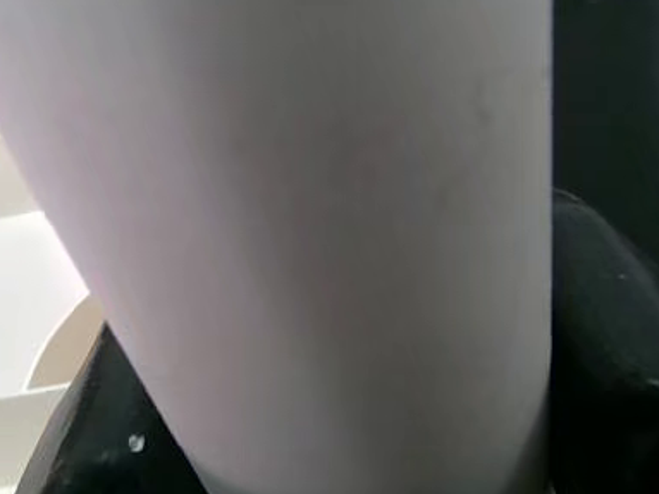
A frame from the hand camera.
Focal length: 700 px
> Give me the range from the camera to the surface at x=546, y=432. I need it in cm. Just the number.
6.5
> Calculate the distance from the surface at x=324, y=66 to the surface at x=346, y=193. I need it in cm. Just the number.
1.0
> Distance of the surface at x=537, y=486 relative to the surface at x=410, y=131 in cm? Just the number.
3.6
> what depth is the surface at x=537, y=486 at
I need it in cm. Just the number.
6.7
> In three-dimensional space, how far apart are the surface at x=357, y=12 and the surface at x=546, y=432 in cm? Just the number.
4.1
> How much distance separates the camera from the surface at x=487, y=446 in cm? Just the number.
5.9
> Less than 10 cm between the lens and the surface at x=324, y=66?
yes
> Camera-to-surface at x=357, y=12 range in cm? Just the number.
4.7
